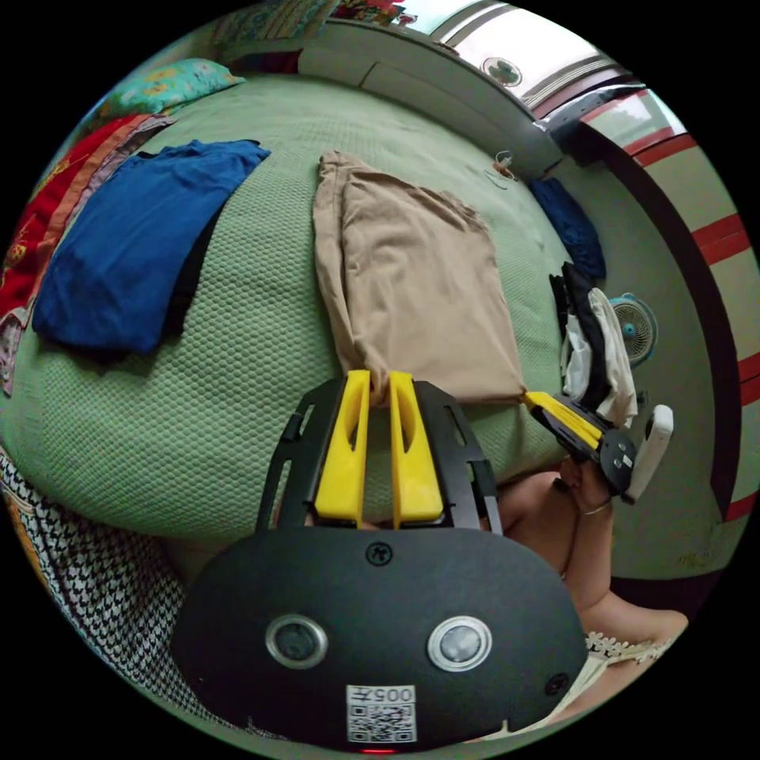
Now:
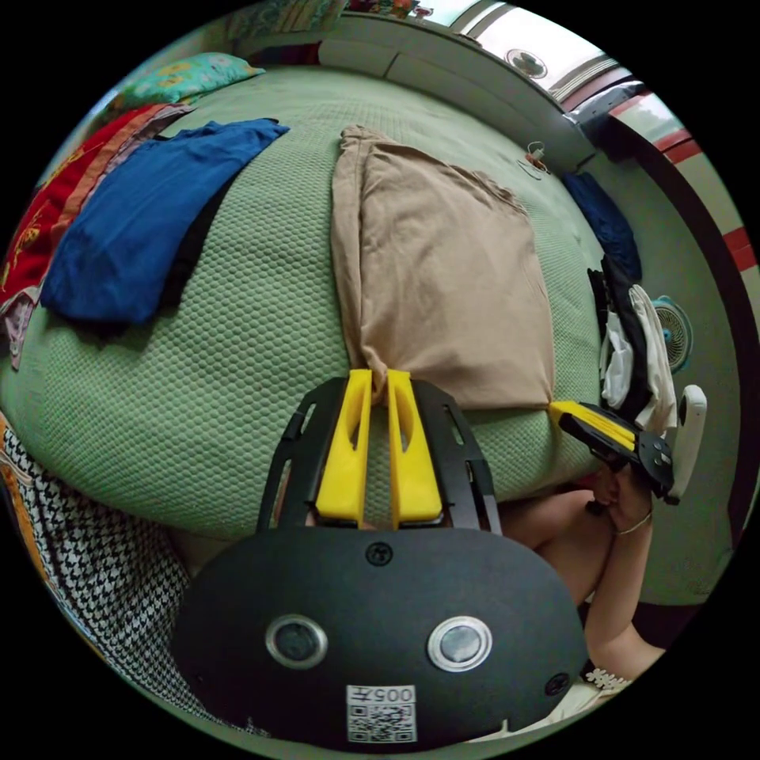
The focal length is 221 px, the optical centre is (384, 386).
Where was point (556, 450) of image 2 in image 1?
[522, 442]
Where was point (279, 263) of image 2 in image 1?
[271, 294]
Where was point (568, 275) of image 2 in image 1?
[529, 283]
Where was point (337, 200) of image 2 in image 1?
[318, 230]
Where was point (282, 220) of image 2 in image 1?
[270, 252]
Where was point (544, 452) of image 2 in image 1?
[510, 444]
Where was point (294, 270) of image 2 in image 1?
[285, 300]
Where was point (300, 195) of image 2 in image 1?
[285, 227]
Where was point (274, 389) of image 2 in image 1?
[274, 406]
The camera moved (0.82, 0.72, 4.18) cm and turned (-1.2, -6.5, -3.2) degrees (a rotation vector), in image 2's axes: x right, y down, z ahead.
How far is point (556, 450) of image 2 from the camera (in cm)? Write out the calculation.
In image 1: (522, 442)
Lens distortion: too large to triangulate
Depth by eye ≈ 29.2 cm
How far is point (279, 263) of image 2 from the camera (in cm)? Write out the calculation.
In image 1: (271, 294)
Lens distortion: too large to triangulate
Depth by eye ≈ 18.4 cm
